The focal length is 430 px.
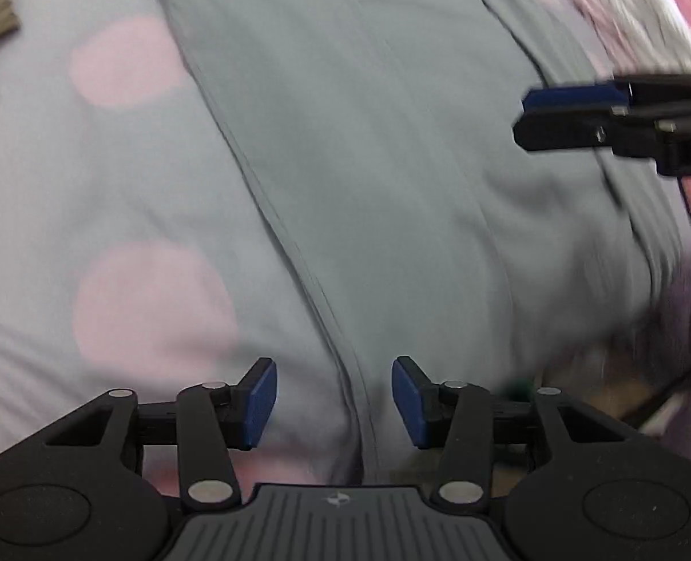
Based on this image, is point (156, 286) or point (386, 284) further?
point (386, 284)

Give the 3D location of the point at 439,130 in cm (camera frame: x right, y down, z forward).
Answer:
(6.1, -9.6, 25.9)

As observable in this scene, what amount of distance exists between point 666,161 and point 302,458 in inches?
8.77

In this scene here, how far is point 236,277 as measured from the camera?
189 millimetres

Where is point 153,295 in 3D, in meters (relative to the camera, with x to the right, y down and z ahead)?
(-0.084, 0.007, 0.174)

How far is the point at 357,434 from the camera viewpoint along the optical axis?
19.2 cm

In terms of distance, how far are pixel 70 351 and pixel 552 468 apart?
0.585 ft

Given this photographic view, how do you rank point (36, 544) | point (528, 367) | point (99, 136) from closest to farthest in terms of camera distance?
point (36, 544)
point (99, 136)
point (528, 367)

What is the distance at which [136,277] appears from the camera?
0.569 ft

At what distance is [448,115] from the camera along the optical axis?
26.8 centimetres

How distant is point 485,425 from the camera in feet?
0.272

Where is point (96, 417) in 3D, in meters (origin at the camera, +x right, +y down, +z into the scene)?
(-0.056, 0.032, 0.081)

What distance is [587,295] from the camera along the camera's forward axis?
10.75 inches

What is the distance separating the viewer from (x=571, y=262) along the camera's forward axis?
0.889 feet

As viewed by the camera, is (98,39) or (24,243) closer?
(24,243)

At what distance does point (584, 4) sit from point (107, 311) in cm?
69.1

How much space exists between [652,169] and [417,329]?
1.315 feet

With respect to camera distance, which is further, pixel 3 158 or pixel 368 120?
pixel 368 120

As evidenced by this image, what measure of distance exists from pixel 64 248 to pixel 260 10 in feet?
0.659

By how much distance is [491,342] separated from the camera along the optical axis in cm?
22.9

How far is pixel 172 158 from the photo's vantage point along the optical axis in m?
0.194

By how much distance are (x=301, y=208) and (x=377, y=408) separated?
10.4cm

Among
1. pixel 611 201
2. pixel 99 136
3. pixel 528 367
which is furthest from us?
pixel 611 201
